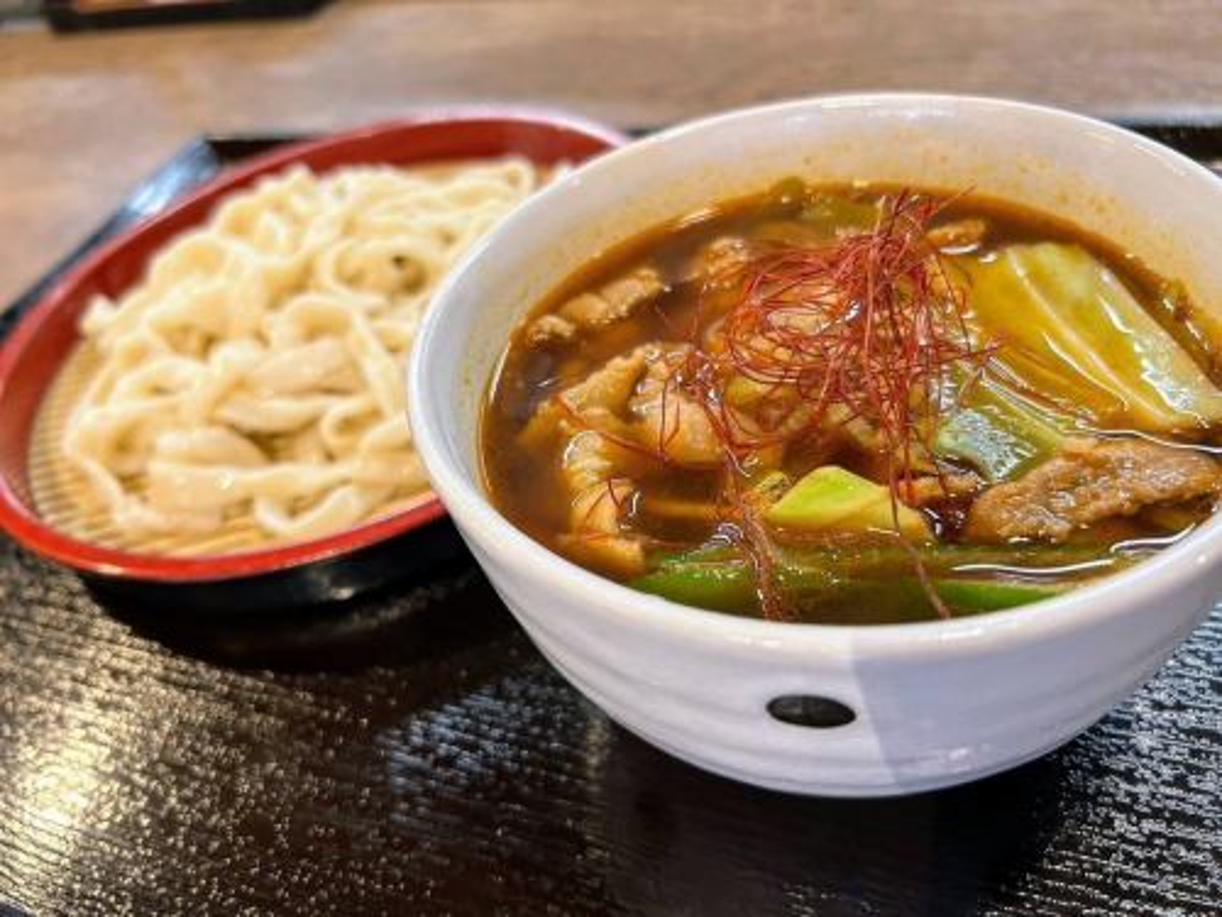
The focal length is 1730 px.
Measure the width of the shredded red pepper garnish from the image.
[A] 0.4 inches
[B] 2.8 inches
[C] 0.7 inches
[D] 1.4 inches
B
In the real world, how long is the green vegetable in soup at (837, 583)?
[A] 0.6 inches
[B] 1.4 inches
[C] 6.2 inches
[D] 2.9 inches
D
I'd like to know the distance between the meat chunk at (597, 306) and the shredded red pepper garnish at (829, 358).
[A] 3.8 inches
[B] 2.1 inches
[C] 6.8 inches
B
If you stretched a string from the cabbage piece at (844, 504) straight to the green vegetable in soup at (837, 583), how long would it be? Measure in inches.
0.6 inches.
